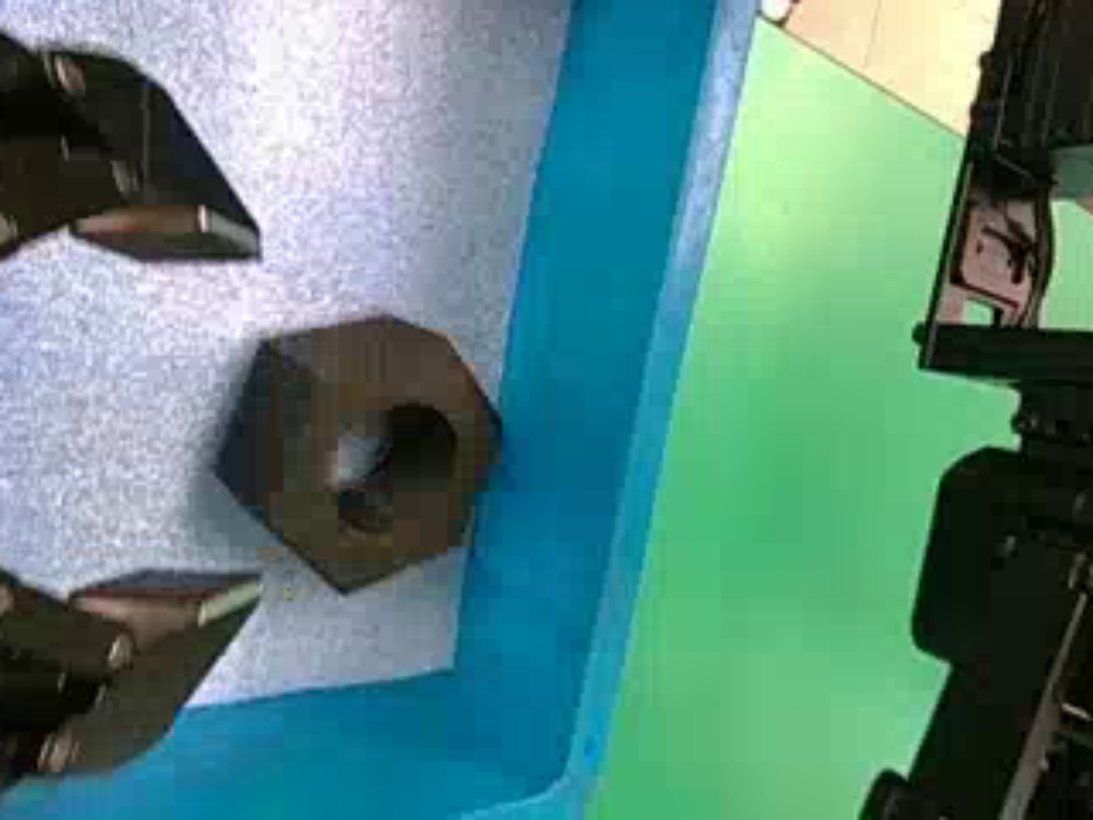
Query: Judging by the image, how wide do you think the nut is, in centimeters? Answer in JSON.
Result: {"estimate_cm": 11.1}
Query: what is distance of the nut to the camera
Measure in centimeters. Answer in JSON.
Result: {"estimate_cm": 28.2}
